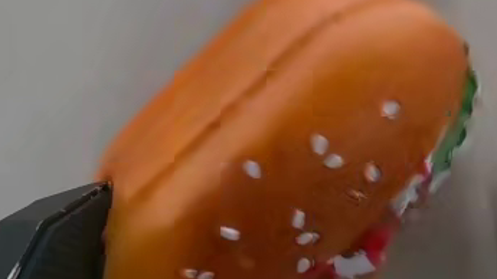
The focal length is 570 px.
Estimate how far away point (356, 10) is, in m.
0.08
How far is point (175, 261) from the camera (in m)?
0.08
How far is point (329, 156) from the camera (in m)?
0.08
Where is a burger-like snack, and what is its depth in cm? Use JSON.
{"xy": [268, 176], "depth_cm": 8.1}
